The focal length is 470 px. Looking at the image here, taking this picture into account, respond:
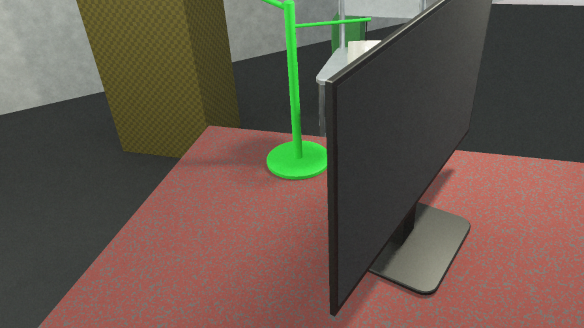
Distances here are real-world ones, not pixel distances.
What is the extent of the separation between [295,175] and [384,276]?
13.45 inches

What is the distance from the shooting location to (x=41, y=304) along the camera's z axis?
174.1cm

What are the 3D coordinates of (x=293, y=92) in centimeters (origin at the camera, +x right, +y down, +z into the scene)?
(0.4, -15.5, 102.2)

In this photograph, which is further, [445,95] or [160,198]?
[160,198]

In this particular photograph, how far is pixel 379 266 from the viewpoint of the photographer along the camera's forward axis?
832 millimetres

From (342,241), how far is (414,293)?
277 mm

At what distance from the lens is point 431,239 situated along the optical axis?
2.890ft

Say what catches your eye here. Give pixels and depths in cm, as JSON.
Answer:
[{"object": "monitor", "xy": [400, 149], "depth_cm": 67.2}]

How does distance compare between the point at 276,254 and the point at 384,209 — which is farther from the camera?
the point at 276,254

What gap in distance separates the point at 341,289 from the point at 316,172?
18.37 inches

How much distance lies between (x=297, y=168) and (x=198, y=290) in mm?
384

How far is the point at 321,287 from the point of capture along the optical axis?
32.01 inches

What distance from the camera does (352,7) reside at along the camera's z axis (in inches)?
91.00

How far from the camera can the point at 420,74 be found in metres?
0.65

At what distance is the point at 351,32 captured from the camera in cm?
251.2

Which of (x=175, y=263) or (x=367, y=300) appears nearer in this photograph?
(x=367, y=300)

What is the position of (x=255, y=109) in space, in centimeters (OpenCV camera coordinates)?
(-22.6, -34.4, 292.8)

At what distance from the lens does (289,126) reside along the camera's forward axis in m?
2.72
